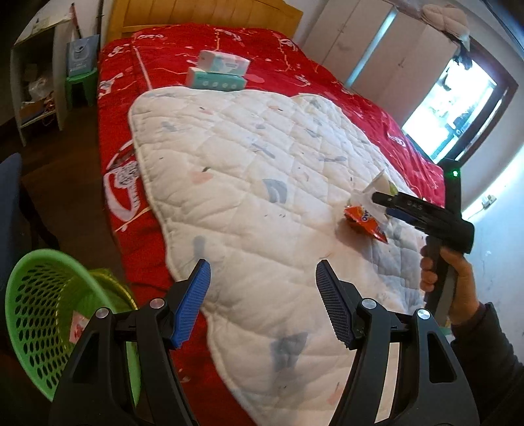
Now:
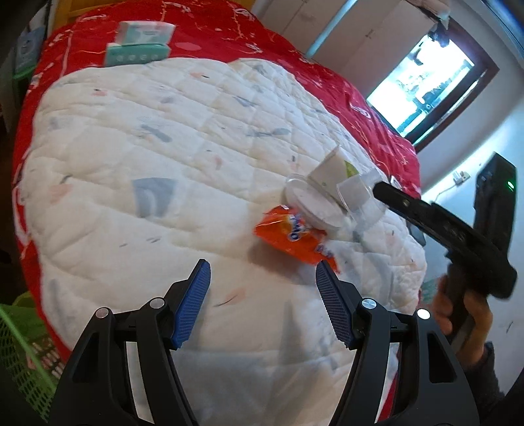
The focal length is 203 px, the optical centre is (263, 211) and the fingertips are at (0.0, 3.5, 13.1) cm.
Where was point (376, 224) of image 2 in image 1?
[409, 229]
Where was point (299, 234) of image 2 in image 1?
[367, 218]
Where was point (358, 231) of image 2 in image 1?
[397, 232]
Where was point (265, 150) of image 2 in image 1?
[332, 172]
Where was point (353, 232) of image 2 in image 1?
[393, 233]
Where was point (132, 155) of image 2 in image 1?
[255, 163]
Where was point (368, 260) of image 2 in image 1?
[404, 253]
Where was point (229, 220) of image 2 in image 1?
[320, 212]
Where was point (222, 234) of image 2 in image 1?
[318, 219]
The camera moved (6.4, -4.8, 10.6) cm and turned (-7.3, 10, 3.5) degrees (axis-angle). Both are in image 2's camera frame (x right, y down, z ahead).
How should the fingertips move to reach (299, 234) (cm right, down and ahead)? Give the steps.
In image 1: (367, 218)
Lens distortion: small
Without the rotation = (367, 218) rotated by (7.3, -10, -3.5) degrees = (325, 188)
Disparity in y = 188 - 234 = -46 px
Pixels from centre = 188 - 211 = -23 px
Depth = (focal length * move down - pixels from centre * move ahead) / disparity = (203 * (-4.8) - (-23) * 10.6) / (-46) = (-974.4 - (-243.8)) / (-46) = -730.6 / (-46) = 15.9 cm
Right of the camera = (x - centre x) * depth / focal length = (299 - 263) * 15.9 / 203 = 2.8 cm
Down from the camera = (y - centre y) * depth / focal length = (234 - 211) * 15.9 / 203 = 1.8 cm
Offset = (right, down, depth) - fingertips = (2.8, 1.8, 15.9) - (0.0, 3.5, 13.1) = (2.8, -1.7, 2.8) cm
Between the fingers? no
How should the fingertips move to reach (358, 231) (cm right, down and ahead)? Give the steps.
In image 1: (397, 232)
Lens distortion: large, but it mostly cancels out here
Without the rotation = (397, 232) rotated by (7.3, -10, -3.5) degrees = (351, 199)
Disparity in y = 199 - 231 = -32 px
Pixels from centre = 199 - 211 = -12 px
Depth = (focal length * move down - pixels from centre * move ahead) / disparity = (203 * (-4.8) - (-12) * 10.6) / (-32) = (-974.4 - (-127.2)) / (-32) = -847.2 / (-32) = 26.5 cm
Right of the camera: about 13.5 cm
Down from the camera: about 2.8 cm
Offset = (right, down, depth) - fingertips = (13.5, 2.8, 26.5) - (0.0, 3.5, 13.1) = (13.5, -0.7, 13.4) cm
Between the fingers? no
